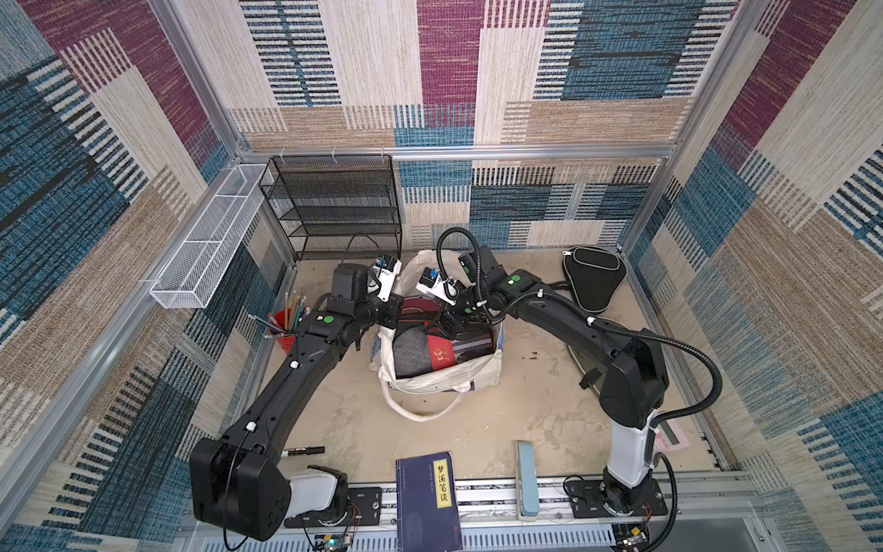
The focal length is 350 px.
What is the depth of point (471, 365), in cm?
74.8
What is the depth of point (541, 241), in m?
1.253
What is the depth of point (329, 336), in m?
0.544
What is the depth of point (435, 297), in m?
0.842
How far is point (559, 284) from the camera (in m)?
1.119
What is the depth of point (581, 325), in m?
0.540
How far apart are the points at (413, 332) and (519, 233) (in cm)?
57.7
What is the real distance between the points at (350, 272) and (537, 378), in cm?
60.1
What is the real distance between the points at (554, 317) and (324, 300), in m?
0.394
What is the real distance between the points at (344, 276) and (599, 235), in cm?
97.5
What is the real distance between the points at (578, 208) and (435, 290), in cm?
66.8
